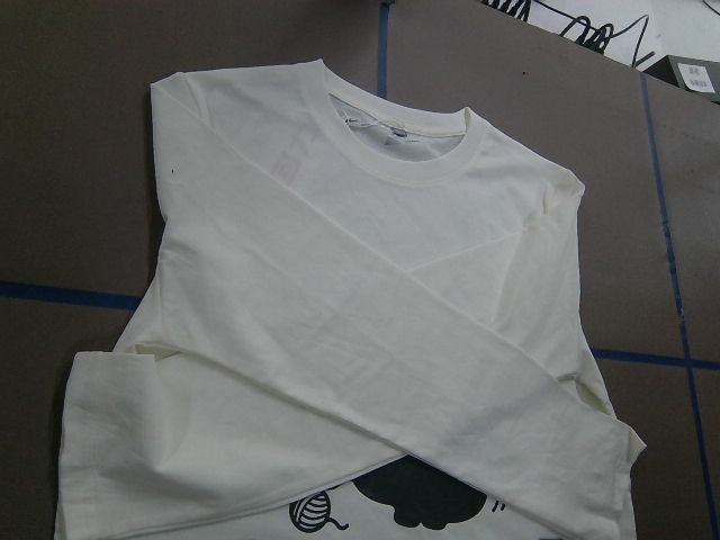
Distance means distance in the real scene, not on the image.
How far is point [385, 17] from point [425, 494]? Round it. Answer: Looks like 18 inches.
Which lies at a shorter distance from the camera: point [204, 430] or point [425, 494]? Answer: Point [204, 430] sits closer.
Could you estimate how far point [465, 414] is from the camera? Round it. Answer: Roughly 18 inches from the viewpoint.
Range to point [46, 519]? Round it. Answer: Around 12 inches.
I'd like the distance from the camera to point [635, 273]. Round it. Answer: Depth: 24 inches.
What depth does the camera see point [385, 17] at? Round it. Answer: Depth: 21 inches.
What distance is point [45, 214] from the camera at? Round it. Answer: That's 14 inches.
